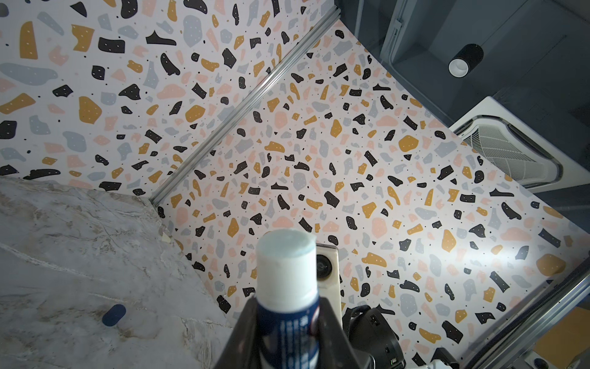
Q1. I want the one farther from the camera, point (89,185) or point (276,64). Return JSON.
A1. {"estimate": "point (276,64)"}

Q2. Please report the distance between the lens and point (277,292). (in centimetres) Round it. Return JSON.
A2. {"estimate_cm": 7}

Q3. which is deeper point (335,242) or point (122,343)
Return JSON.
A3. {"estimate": "point (335,242)"}

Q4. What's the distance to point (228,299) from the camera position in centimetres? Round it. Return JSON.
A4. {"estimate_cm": 71}

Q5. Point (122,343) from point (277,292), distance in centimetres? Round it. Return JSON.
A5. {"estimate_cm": 48}

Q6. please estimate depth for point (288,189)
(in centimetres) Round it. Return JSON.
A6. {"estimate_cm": 74}

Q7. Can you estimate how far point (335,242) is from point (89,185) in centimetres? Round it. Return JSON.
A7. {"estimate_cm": 74}

